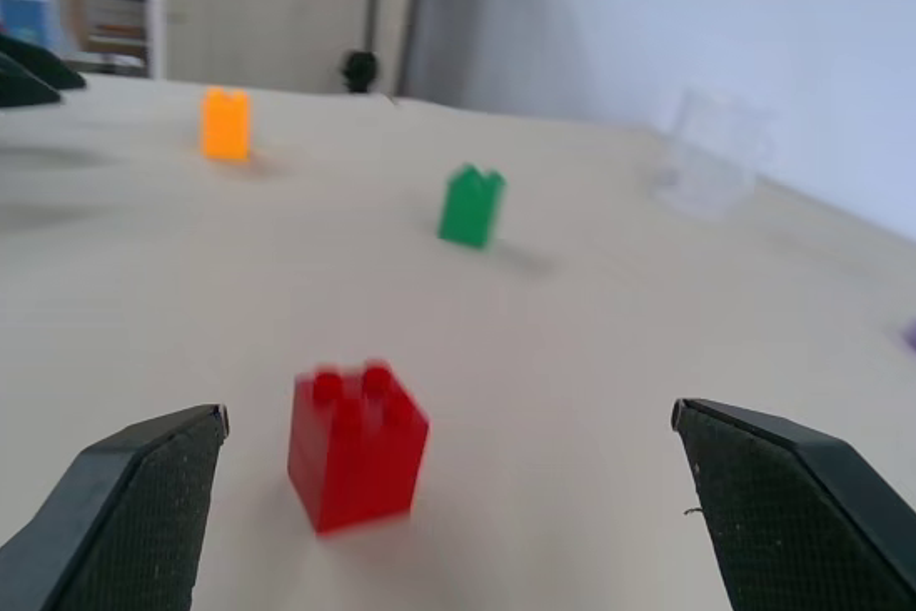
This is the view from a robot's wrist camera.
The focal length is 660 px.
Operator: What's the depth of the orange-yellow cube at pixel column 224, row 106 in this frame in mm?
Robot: About 432 millimetres.
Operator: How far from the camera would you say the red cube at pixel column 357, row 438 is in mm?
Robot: About 173 millimetres.
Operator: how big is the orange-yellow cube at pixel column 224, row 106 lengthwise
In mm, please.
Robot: About 45 millimetres.
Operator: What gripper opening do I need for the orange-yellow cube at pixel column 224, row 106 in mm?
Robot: About 30 millimetres.
